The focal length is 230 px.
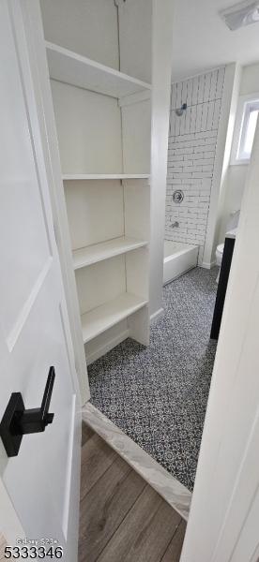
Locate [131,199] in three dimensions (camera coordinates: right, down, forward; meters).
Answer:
(0.02, -0.55, 1.58)

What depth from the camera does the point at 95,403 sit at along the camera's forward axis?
4.81ft

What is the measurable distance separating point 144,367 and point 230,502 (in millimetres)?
1252

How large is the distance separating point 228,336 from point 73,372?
35.8 inches

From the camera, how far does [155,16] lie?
122cm

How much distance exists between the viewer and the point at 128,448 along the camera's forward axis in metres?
1.21

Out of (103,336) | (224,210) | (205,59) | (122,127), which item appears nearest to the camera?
(122,127)

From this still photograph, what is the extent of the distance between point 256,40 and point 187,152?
120 cm

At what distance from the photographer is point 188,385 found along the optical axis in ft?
5.21

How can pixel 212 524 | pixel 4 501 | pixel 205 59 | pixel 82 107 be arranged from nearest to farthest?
pixel 4 501
pixel 212 524
pixel 82 107
pixel 205 59

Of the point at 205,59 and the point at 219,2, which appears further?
the point at 205,59

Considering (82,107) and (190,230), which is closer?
(82,107)

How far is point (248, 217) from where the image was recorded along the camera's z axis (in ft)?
1.04

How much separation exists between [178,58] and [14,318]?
3.07 meters

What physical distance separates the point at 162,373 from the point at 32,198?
1458 millimetres

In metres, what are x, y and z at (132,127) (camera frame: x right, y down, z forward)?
(0.02, -0.93, 1.42)

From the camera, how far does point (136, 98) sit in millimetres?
1332

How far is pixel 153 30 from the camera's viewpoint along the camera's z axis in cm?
121

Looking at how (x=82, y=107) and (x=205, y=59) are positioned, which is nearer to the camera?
(x=82, y=107)

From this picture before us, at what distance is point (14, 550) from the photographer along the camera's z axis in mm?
440

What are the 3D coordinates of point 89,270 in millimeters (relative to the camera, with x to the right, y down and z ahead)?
(-264, -71, 1550)

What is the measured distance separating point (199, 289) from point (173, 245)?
3.50 feet

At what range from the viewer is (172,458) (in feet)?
3.86
